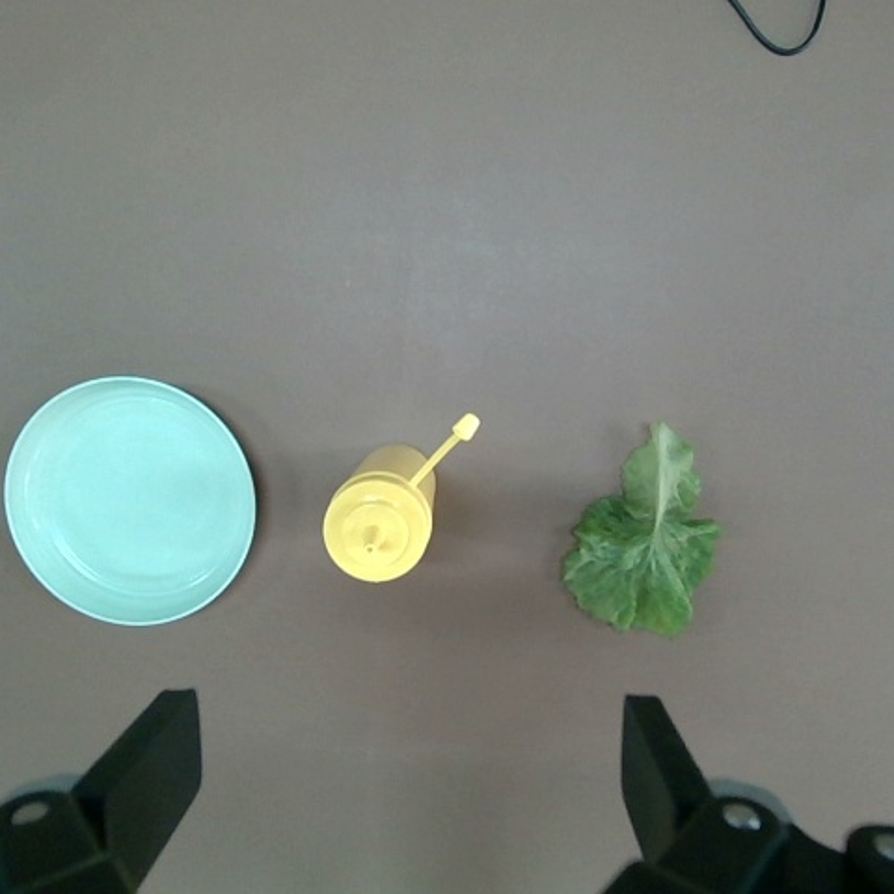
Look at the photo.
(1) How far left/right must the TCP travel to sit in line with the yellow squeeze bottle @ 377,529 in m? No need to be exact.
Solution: The TCP must translate sideways to align with the yellow squeeze bottle @ 377,529, by 0.04m left.
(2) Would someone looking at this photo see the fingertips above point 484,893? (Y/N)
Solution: Y.
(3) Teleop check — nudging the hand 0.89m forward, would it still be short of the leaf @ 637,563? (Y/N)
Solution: N
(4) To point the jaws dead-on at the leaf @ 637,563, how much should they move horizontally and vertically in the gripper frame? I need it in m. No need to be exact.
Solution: To line the gripper up with the leaf @ 637,563 in its own frame, it should move 0.15m right and 0.08m down.
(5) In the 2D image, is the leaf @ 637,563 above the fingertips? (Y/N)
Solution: Y.
